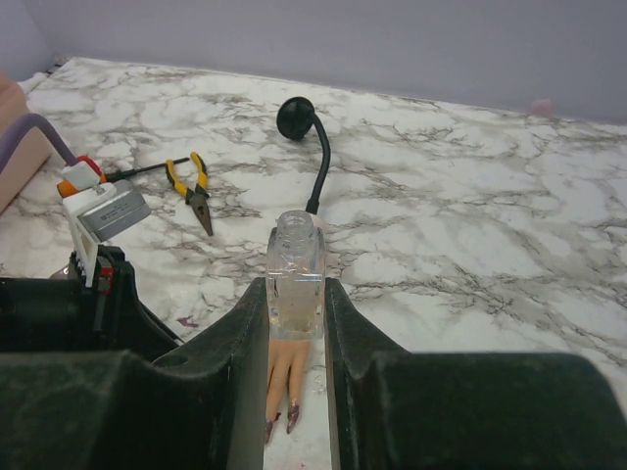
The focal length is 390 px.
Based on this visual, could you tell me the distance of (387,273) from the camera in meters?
0.470

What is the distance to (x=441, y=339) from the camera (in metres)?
0.419

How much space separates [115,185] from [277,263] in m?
0.193

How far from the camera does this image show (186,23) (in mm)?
707

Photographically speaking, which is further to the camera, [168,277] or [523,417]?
[168,277]

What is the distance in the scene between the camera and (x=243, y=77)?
0.748 m

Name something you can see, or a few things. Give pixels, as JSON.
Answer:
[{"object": "open clear polish bottle", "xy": [296, 267]}]

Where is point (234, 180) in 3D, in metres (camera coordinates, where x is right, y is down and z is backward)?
(-0.121, -0.084, -0.574)

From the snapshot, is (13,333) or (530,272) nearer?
(13,333)

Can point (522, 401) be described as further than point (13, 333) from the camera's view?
No

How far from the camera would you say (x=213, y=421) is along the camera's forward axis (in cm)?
6.0

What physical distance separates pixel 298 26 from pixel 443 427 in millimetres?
733

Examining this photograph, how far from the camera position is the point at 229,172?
0.585 metres

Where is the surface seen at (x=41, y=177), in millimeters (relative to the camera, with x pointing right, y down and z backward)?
(-425, -92, -589)

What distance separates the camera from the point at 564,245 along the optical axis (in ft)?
1.604

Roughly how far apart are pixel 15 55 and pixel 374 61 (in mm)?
721

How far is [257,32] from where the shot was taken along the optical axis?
0.686 metres

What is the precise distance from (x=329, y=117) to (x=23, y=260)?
49.9 centimetres
